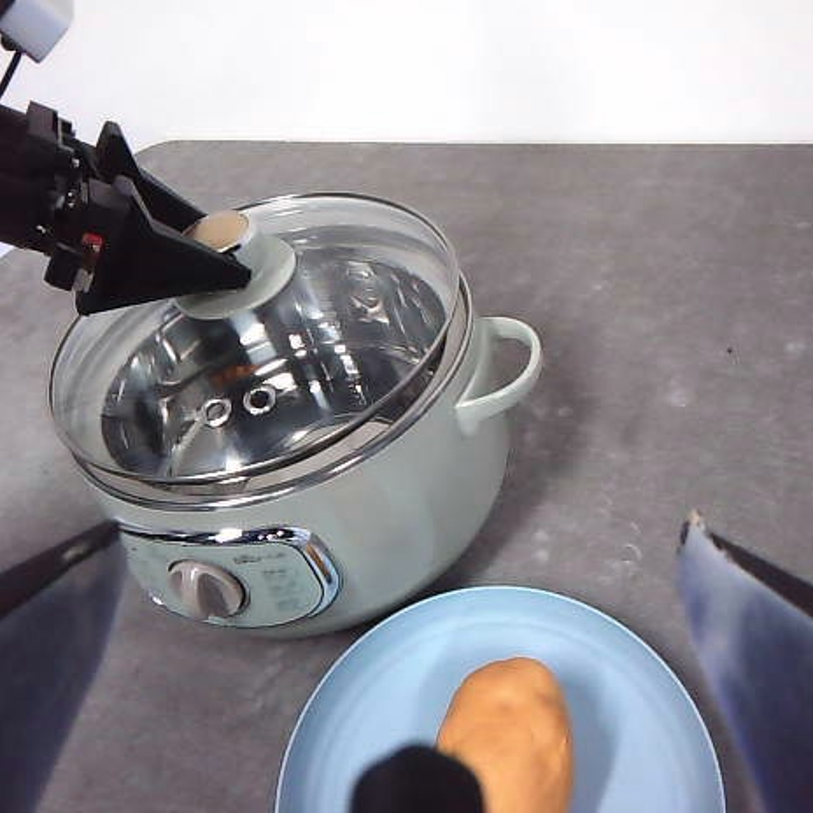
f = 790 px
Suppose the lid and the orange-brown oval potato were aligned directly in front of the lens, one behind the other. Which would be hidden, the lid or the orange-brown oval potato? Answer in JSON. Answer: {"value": "the lid"}
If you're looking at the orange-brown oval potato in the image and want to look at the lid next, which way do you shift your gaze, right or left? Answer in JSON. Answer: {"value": "left"}
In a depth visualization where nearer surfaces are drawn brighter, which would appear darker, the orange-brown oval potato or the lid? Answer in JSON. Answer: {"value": "the lid"}
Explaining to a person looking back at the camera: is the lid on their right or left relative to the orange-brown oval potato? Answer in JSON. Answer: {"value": "right"}
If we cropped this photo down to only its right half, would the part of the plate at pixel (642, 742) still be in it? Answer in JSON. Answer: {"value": "yes"}
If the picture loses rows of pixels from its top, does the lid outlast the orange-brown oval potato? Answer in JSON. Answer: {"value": "no"}
